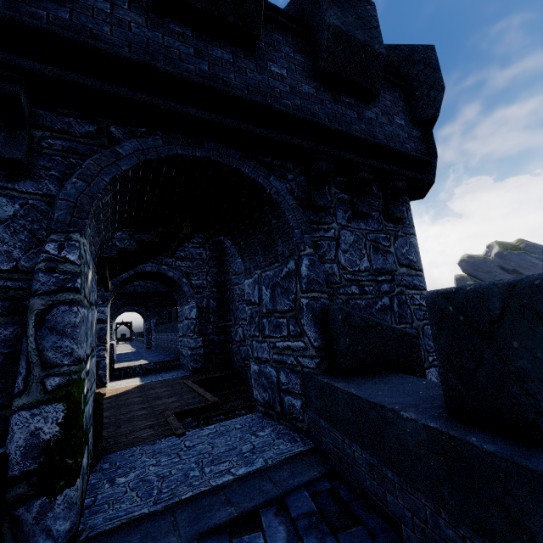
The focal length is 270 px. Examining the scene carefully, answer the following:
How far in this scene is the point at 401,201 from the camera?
6.02 meters

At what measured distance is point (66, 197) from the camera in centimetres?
289

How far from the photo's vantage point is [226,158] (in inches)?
155

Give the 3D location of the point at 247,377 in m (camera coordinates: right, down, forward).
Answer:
(-0.88, 3.83, 9.84)

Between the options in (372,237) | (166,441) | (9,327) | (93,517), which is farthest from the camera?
(372,237)

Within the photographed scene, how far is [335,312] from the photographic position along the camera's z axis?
12.0 feet

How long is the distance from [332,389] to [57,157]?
4.08 m

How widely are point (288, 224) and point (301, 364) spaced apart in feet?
7.22

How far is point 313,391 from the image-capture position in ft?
12.4

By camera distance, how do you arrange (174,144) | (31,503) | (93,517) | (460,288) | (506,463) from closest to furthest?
1. (506,463)
2. (460,288)
3. (31,503)
4. (93,517)
5. (174,144)

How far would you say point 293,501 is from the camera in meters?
2.80

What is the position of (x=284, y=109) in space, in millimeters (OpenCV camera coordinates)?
(197, -2431, 4062)

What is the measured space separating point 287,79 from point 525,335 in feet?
14.9

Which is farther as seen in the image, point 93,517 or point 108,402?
point 108,402

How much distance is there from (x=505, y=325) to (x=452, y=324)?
36cm

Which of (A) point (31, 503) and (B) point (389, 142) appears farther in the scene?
(B) point (389, 142)

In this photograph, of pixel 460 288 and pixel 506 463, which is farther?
pixel 460 288

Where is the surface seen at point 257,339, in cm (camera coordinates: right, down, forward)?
(-28, 139, 551)

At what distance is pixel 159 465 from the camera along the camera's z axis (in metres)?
3.73

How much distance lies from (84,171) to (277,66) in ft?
10.7

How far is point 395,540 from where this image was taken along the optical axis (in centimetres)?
224

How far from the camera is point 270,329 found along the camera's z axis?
5.05 meters

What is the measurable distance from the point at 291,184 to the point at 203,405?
517 centimetres
